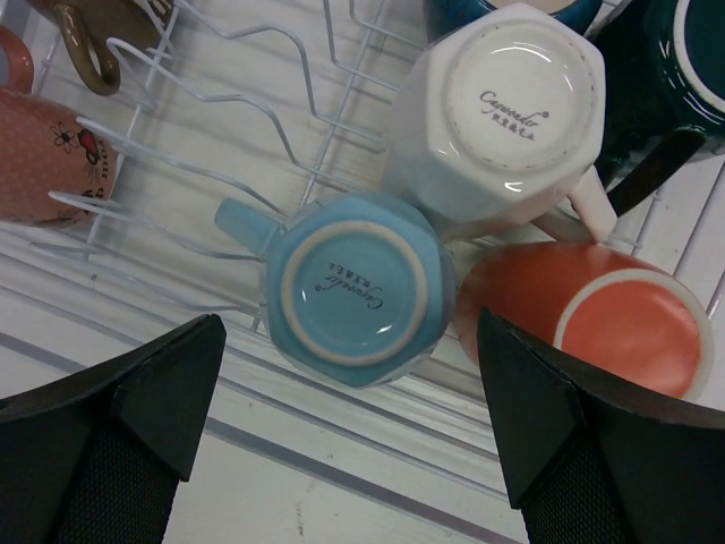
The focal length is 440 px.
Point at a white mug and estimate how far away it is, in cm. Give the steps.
Pixel: (496, 124)
Edges: (391, 120), (602, 123)
Apparent size = √((602 - 391)² + (123 - 120)²) = 211 px
Actual size ≈ 7.3 cm
Depth = focal length · actual size / apparent size = 440 · 7.3 / 211 = 15.2 cm
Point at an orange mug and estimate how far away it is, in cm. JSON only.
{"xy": [607, 308], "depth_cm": 15.1}
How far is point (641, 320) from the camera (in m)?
0.149
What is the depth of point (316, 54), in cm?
27.2
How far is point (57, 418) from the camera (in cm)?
7.5
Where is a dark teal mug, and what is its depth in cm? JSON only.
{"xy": [660, 45], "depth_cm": 16.4}
